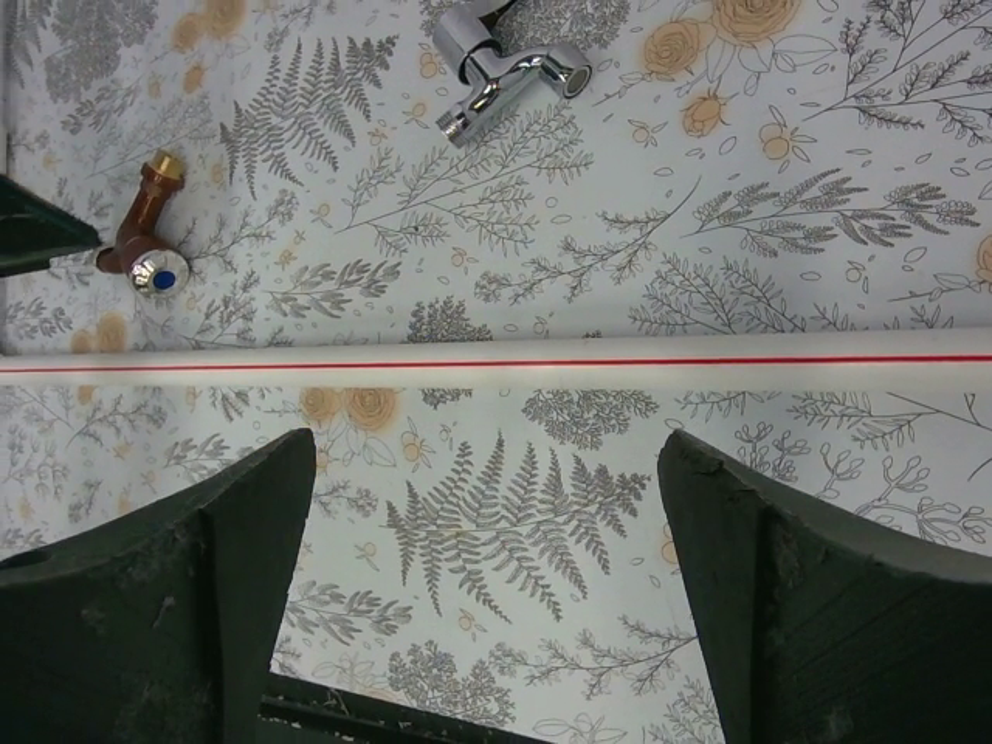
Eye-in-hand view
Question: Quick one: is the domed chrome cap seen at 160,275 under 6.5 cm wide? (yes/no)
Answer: yes

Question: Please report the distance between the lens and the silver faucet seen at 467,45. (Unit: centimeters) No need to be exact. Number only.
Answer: 32

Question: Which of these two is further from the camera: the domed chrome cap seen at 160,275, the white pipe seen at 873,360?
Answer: domed chrome cap

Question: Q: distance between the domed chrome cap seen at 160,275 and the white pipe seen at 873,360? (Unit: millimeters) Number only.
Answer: 430

